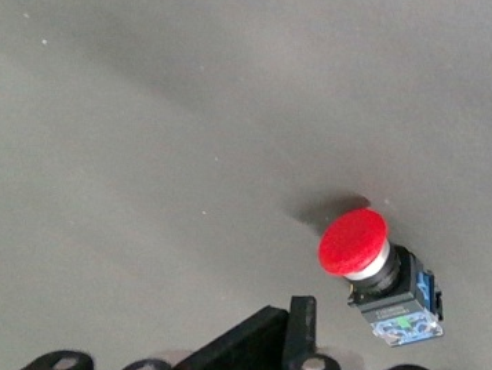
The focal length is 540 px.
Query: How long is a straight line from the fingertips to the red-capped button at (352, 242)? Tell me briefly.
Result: 9.4 cm, roughly.
